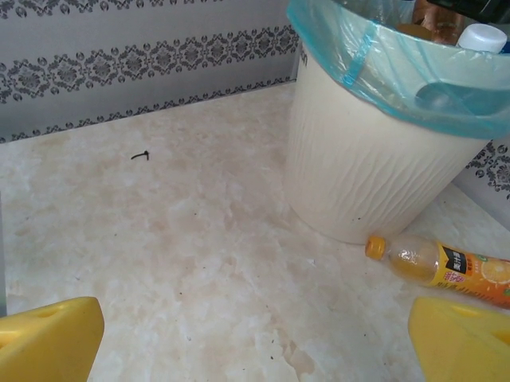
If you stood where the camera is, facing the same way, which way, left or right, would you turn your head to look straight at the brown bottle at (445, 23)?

Right.

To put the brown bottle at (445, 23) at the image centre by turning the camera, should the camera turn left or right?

Right.

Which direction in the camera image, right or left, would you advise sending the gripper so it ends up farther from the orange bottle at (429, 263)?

Left.

